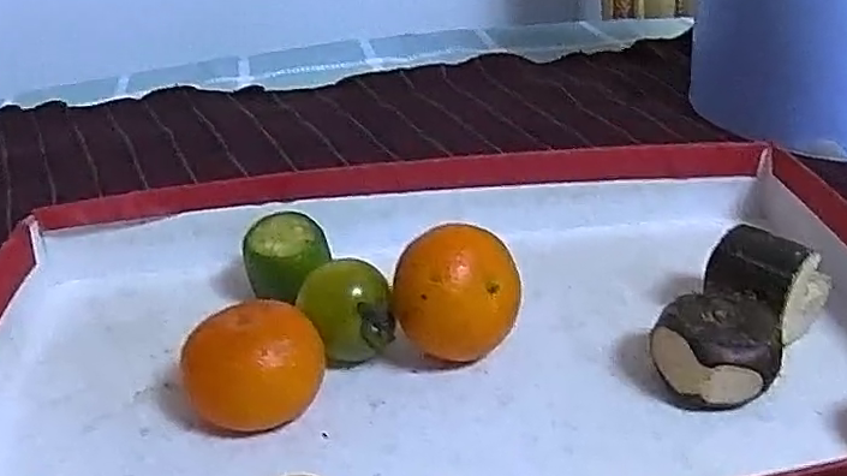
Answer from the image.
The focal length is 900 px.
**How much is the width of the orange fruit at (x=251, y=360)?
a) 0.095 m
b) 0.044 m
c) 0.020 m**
b

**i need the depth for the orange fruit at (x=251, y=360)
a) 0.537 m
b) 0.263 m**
b

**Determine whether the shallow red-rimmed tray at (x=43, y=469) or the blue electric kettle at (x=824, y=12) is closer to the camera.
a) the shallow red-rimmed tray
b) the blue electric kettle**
a

